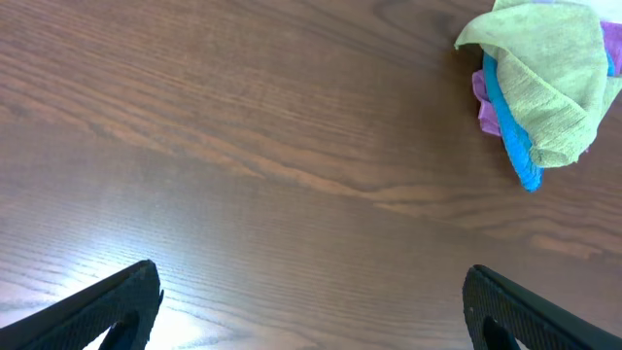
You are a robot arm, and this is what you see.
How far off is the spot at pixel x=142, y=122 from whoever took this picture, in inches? ~14.3 inches
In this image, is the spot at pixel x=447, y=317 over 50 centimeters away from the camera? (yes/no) No
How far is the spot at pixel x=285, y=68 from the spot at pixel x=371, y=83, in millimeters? ~114 millimeters
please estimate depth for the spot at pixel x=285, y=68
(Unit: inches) ~15.6 inches
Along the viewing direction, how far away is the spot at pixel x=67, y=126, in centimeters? ~35.0 centimeters
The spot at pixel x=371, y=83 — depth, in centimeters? ~41.1 centimeters
